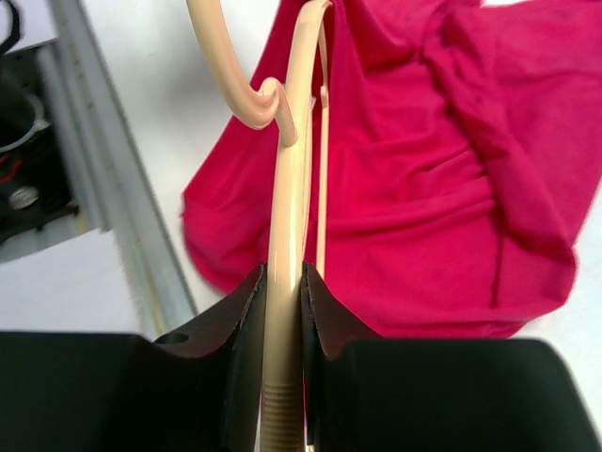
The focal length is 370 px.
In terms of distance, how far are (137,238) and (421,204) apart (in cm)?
22.6

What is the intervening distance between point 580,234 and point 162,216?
34.4 centimetres

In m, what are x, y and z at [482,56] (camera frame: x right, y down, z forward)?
(0.167, -0.162, 0.338)

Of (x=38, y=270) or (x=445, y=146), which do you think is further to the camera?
(x=445, y=146)

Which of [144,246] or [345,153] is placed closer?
[144,246]

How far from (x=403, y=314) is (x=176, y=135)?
250mm

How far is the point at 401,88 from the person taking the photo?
1.150ft

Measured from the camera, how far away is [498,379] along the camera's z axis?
32 mm

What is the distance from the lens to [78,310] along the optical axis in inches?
10.43

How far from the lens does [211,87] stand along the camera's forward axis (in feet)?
1.19

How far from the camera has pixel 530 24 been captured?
0.39 m

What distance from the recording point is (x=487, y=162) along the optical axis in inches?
11.90

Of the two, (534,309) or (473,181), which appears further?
(473,181)

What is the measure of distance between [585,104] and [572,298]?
0.17 meters

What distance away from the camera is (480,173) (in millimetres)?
306

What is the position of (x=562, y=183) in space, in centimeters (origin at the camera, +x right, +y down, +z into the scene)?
(21.5, -4.0, 30.0)

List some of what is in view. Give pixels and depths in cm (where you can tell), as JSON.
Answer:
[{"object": "t-shirt", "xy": [423, 188], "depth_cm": 29.8}, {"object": "hanger", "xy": [287, 188]}]

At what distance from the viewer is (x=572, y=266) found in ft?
0.82
